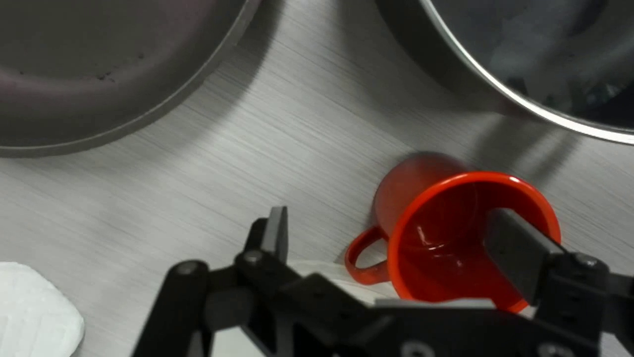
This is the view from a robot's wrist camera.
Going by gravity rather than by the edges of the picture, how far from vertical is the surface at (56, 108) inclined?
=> 40 deg
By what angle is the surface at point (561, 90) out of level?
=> 27 deg
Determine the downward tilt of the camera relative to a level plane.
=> 76 deg
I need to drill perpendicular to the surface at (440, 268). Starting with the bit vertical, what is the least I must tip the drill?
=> 88 deg
